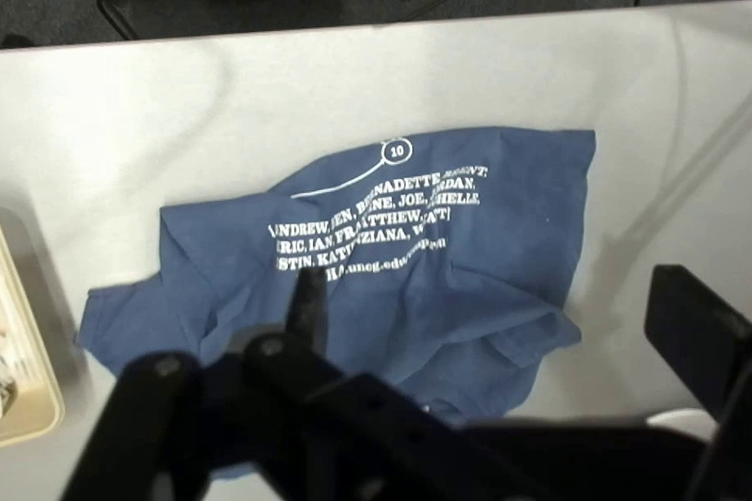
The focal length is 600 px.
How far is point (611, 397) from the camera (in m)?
0.693
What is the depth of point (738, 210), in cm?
65.7
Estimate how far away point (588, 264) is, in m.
0.643
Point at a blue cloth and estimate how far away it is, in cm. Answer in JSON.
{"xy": [437, 217], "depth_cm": 59.7}
